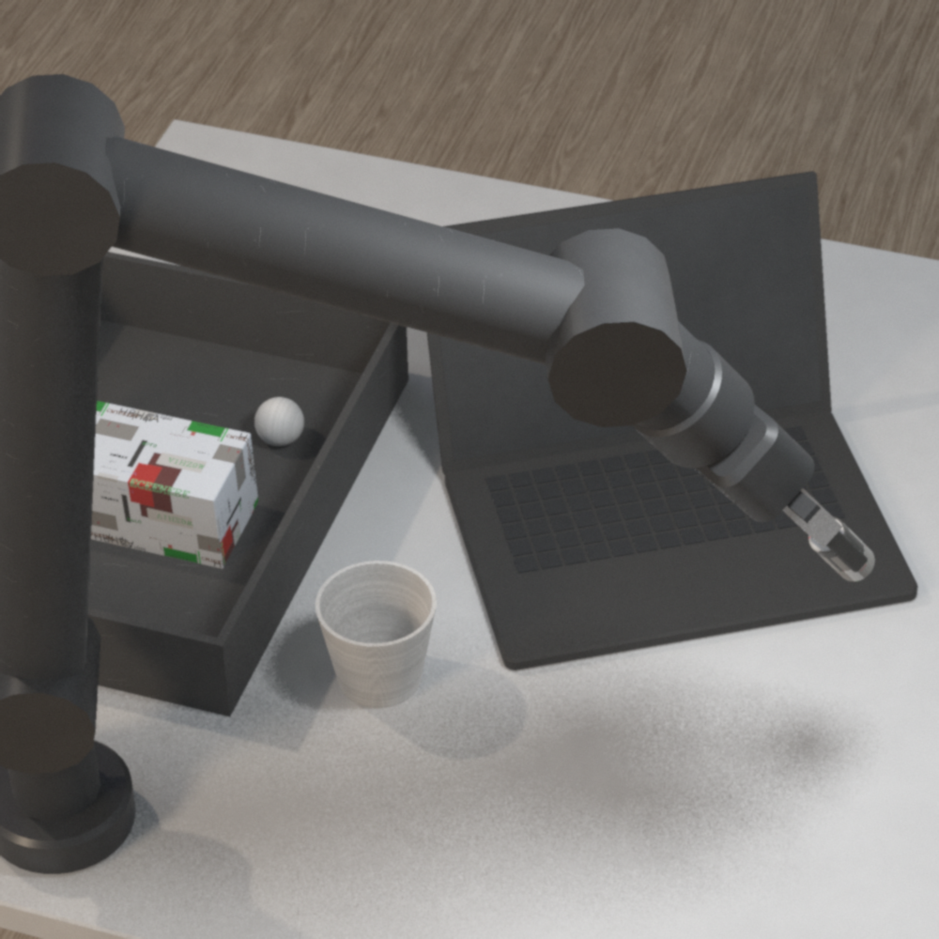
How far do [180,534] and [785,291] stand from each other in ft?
1.71

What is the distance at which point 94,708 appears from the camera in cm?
182.4

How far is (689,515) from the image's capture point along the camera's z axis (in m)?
2.15

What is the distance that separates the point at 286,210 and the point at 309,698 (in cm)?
56.7

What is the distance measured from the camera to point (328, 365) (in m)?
2.30

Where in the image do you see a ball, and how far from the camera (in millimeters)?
(279, 422), 2199 millimeters

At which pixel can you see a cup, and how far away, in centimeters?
[377,618], 204.2 centimeters

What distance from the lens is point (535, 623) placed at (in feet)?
6.76

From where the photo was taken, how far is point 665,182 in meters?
3.66

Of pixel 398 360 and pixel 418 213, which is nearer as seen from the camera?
pixel 398 360

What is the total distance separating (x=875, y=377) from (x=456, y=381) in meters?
0.37

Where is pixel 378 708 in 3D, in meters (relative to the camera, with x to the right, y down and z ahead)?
(-0.067, 0.176, 2.015)

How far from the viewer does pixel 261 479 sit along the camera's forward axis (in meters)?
2.20

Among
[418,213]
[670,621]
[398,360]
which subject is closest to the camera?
[670,621]

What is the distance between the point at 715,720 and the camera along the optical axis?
200.2 centimetres

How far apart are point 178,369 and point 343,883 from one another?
0.57 m

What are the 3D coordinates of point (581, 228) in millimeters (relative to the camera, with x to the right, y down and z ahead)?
(88, -189, 2148)

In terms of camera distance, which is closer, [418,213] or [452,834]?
[452,834]

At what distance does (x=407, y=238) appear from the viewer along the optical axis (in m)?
1.56
